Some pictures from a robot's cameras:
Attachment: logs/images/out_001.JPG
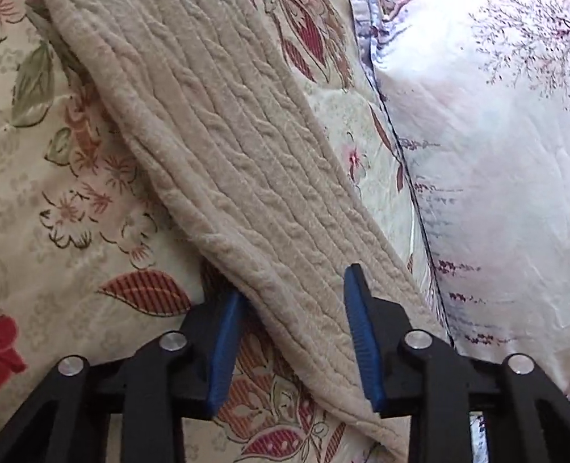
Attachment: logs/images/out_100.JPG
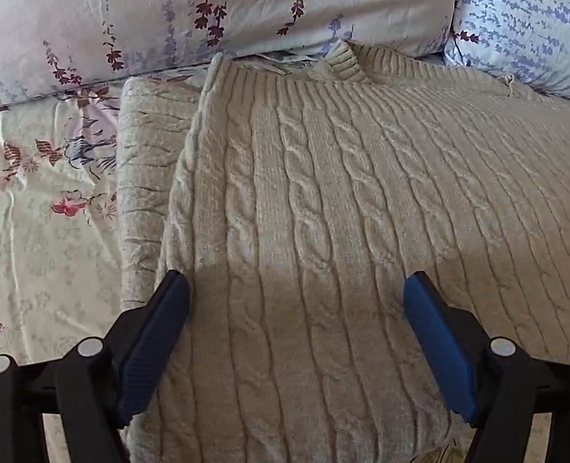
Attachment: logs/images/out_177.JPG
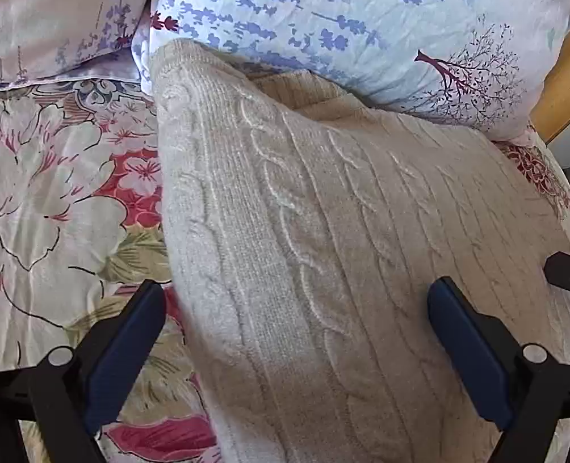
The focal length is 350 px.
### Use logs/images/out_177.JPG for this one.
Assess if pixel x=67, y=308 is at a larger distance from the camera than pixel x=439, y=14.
No

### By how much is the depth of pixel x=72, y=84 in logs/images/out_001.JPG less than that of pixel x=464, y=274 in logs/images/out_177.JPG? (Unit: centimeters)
5.8 cm

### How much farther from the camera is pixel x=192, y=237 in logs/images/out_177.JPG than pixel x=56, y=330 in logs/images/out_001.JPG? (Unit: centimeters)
3.9 cm

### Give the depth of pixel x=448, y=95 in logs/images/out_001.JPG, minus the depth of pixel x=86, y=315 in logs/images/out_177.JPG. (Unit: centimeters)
11.4 cm

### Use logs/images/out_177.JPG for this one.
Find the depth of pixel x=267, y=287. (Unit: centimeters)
Approximately 10.3 cm

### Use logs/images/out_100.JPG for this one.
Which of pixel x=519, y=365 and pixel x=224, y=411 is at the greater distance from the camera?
Pixel x=224, y=411

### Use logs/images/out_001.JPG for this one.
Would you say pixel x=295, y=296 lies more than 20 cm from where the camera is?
No

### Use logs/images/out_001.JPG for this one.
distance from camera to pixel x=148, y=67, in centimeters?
Approximately 9.3 cm

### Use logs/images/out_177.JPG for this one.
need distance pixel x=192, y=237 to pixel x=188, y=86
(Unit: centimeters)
Approximately 7.2 cm

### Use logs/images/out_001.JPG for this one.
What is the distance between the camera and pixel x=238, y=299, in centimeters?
Approximately 11.0 cm

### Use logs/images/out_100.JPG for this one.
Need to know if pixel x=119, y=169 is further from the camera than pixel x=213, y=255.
Yes

